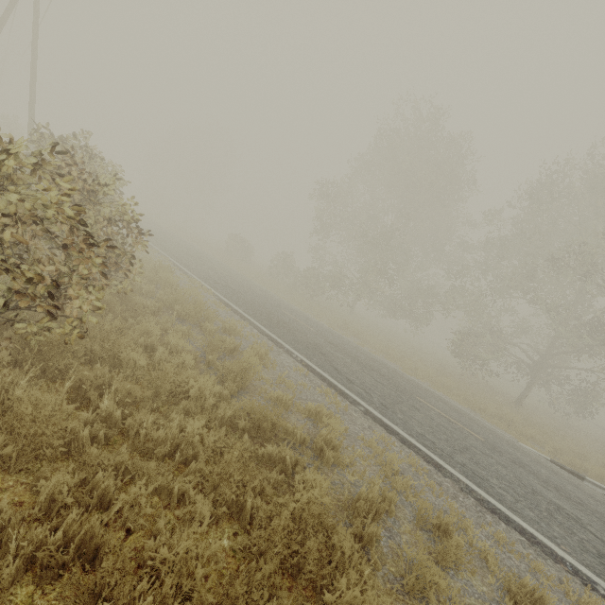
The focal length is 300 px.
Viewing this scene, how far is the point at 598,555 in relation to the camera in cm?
564

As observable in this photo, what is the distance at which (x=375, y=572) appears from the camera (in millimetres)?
3367

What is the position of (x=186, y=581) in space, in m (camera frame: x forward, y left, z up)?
(2.33, 0.89, -2.15)

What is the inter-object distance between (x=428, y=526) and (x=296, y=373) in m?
4.57

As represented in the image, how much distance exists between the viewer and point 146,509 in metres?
2.82

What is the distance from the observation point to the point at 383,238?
2247 cm

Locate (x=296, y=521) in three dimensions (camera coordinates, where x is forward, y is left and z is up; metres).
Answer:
(3.34, 0.07, -2.41)

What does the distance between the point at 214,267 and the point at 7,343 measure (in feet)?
47.1

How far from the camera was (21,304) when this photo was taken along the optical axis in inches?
134

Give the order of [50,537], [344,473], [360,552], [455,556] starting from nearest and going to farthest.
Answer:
[50,537], [360,552], [455,556], [344,473]

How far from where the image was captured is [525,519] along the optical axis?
5789 millimetres

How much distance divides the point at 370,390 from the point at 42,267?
8.04 metres

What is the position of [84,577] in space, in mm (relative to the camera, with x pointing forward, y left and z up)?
(2084, 1501, -1892)

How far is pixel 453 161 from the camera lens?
2305 cm

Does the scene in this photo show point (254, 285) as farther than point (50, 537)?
Yes

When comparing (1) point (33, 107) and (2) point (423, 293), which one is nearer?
(1) point (33, 107)

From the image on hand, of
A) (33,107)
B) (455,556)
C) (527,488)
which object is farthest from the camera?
(33,107)

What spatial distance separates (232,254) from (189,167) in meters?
26.8

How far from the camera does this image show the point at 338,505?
13.8 feet

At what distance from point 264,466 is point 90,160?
9.50 meters

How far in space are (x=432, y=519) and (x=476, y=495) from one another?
2.40 m

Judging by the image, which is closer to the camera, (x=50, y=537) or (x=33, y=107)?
(x=50, y=537)
